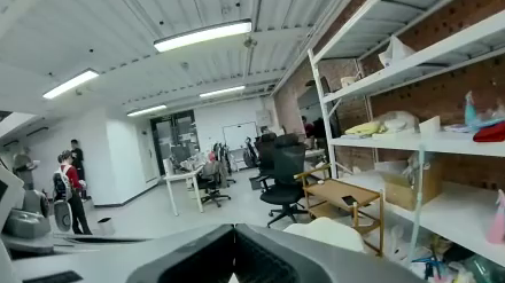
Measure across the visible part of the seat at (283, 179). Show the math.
Actual size ≈ 110.0 cm
Edge pixels: (282, 135), (284, 217)
Apparent size = sqrt((284 - 282)^2 + (217 - 135)^2) = 82 px
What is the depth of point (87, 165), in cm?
382.0
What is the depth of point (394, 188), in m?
0.832
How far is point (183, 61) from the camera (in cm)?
311.9
